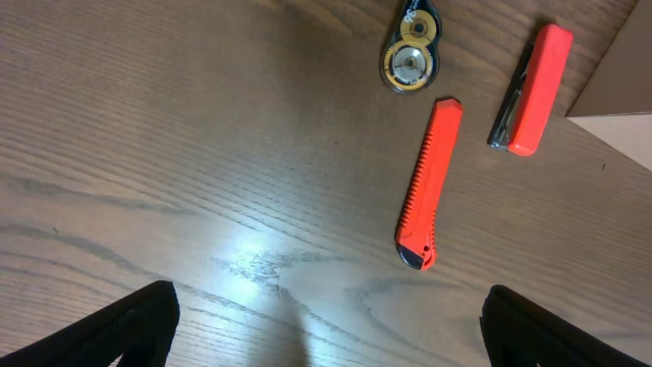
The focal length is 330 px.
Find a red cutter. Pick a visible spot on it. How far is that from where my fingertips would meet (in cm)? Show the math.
Where the fingertips would meet: at (324, 301), depth ≈ 9.5 cm
Red cutter: at (415, 234), depth ≈ 28.3 cm
Forward = object depth - fingertip depth = 28.3 - 9.5 = 18.8 cm
Right of the fingertips ≈ 7.6 cm
Down from the fingertips ≈ 0.9 cm
Distance = sqrt(forward^2 + right^2 + down^2) = sqrt(18.8^2 + 7.6^2 + 0.9^2) = 20.3 cm
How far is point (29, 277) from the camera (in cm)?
28.4
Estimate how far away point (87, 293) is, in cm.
28.9
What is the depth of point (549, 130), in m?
0.29
